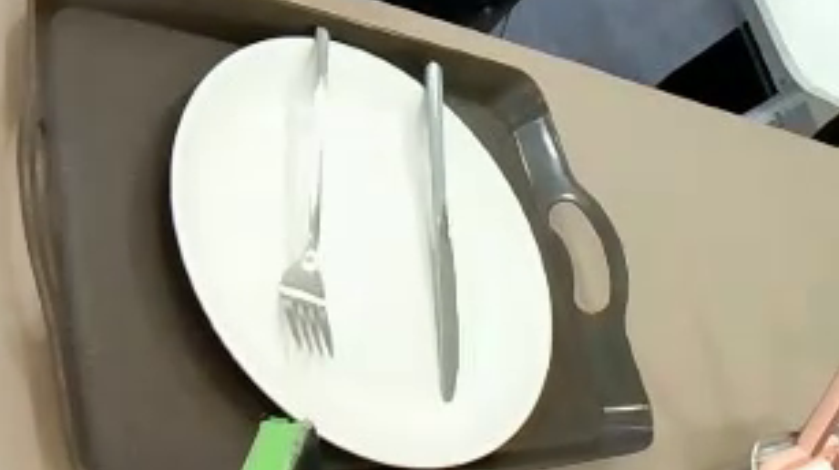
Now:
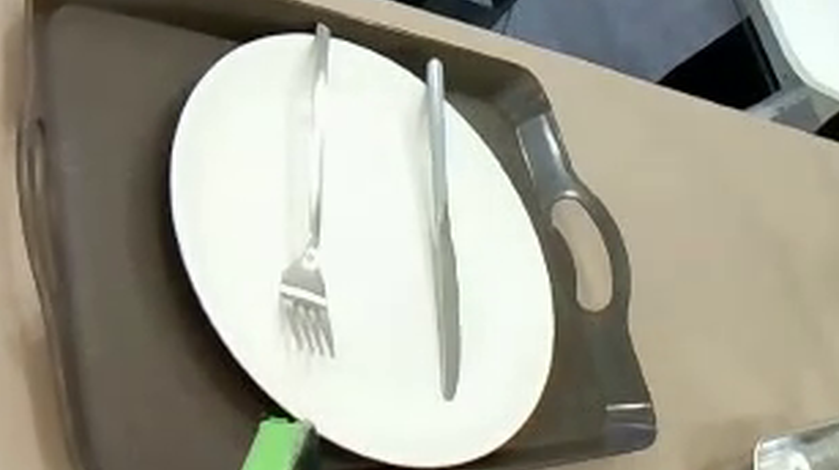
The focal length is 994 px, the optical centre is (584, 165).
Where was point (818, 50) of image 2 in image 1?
[815, 55]
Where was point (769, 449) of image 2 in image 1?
[766, 452]
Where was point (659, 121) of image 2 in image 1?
[657, 125]
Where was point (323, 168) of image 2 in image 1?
[323, 170]
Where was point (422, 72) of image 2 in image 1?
[420, 75]
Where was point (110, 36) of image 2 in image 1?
[111, 39]
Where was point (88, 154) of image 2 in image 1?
[89, 155]
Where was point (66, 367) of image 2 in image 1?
[67, 367]
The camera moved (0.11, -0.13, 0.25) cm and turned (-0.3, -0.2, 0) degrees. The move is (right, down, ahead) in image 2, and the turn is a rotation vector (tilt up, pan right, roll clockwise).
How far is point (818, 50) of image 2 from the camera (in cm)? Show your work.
Match in image 1: (815, 55)
Lens distortion: small
With the camera's turn undone = (815, 55) rotated by (0.3, 0.2, 0) degrees = (819, 50)
Disparity in x = 819 - 818 = 1 px, too small to triangulate
Estimated depth: about 140.1 cm
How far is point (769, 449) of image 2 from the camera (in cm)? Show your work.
Match in image 1: (766, 452)
Lens distortion: too large to triangulate
Estimated depth: about 66.5 cm
